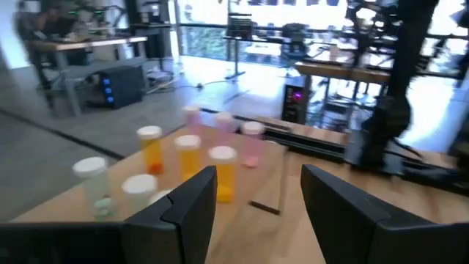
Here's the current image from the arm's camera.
Q: After mirroring the image horizontally, which of the two has the larger x coordinate, the white cap near (x=86, y=169) or the small bottle near (x=222, y=154)?
A: the white cap
Q: Suppose the white cap near (x=86, y=169) and the small bottle near (x=222, y=154) swapped spots. In the image, which side of the white cap near (x=86, y=169) would the small bottle near (x=222, y=154) then be on: left or right?
A: left
